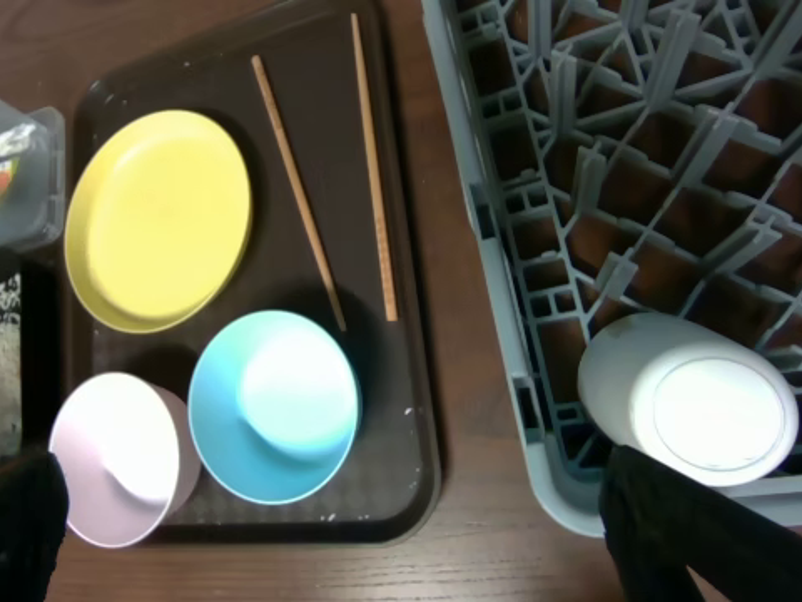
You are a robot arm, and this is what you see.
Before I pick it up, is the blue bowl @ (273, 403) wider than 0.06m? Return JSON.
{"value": true}
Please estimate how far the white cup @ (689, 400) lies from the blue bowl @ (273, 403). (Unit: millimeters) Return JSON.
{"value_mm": 251}
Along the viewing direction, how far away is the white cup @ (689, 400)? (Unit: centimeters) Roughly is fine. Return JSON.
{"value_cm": 21}
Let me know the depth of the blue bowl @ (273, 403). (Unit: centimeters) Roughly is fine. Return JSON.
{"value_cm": 38}
